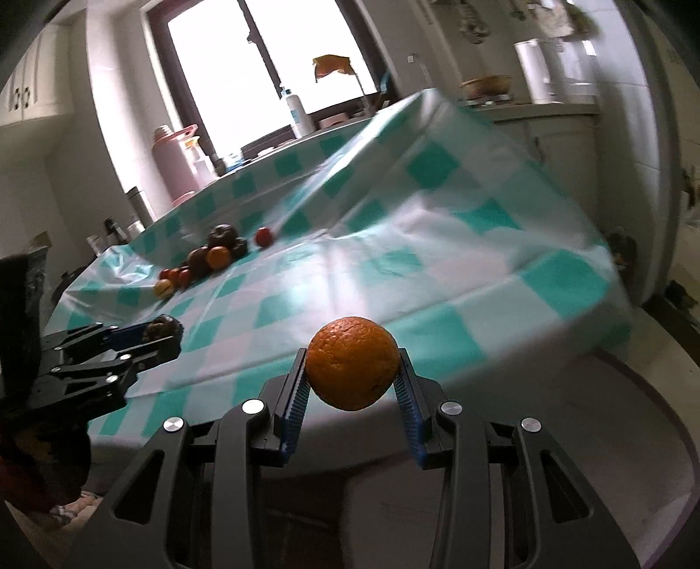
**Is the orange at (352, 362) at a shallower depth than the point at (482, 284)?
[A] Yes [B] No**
A

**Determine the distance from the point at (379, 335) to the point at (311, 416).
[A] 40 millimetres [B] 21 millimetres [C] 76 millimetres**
C

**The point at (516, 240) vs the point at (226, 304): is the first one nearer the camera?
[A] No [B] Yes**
B

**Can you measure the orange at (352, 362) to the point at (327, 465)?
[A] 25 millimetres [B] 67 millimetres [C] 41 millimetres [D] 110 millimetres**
B

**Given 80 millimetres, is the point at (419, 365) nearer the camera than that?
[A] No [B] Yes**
A

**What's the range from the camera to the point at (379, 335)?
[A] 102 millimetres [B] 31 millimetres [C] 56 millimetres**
A

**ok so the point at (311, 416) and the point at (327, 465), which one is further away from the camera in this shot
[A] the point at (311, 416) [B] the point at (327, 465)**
A

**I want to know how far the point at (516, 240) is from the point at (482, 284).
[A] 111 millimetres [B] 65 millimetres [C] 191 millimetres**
B

